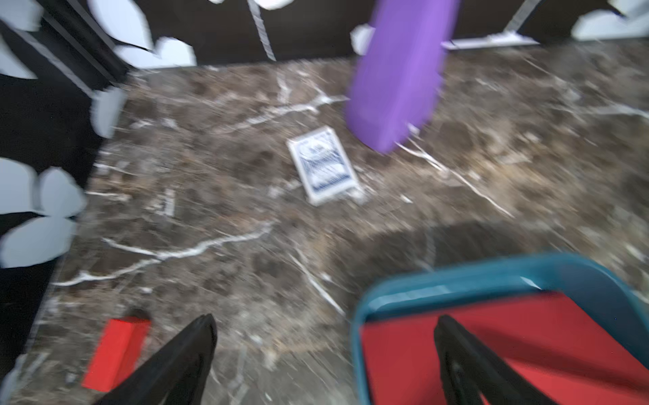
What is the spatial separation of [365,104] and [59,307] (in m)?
0.450

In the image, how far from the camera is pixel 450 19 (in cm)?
21.5

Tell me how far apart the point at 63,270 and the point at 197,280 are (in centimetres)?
18.5

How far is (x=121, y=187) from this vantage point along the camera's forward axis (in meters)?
0.339

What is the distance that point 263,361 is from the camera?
248 mm

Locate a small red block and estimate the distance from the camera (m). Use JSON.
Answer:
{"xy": [118, 350], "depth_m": 0.234}

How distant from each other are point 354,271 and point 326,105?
0.802 feet

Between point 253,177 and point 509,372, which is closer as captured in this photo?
point 509,372

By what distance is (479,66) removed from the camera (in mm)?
381

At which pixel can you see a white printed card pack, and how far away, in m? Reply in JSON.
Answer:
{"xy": [320, 164], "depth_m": 0.310}

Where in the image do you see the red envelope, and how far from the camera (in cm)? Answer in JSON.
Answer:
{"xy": [526, 332], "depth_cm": 21.0}

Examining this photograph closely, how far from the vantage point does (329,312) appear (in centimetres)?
26.1

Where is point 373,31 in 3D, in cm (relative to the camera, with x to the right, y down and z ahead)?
(5.7, -16.2, 23.8)

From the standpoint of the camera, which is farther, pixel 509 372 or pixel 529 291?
pixel 529 291

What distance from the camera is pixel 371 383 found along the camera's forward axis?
0.650ft

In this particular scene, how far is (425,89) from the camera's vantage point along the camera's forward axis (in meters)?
0.275

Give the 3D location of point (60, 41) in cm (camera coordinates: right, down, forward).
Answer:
(-41.2, -23.2, 36.2)

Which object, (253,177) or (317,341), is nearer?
(317,341)

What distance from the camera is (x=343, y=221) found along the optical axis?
29.9cm

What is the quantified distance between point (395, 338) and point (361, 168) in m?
0.198
